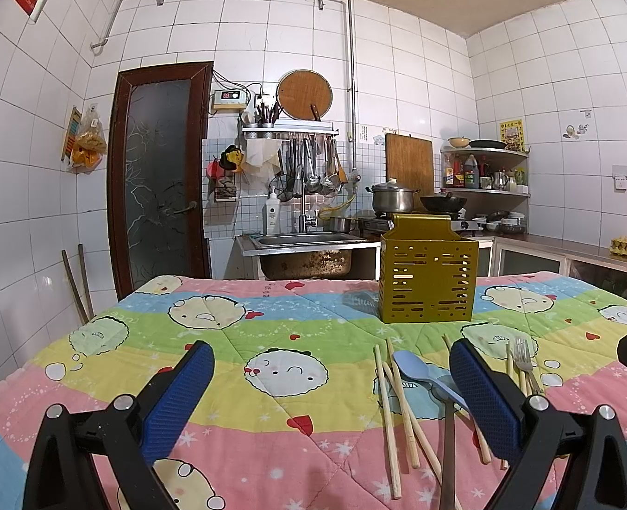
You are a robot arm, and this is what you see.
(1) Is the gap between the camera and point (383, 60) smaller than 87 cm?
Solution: No
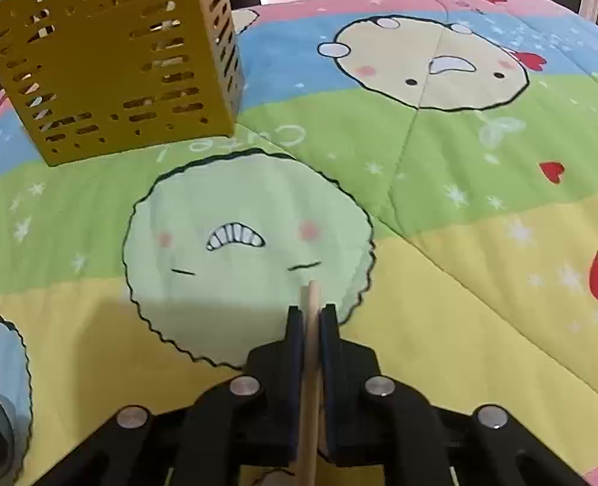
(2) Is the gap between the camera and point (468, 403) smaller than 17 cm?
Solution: Yes
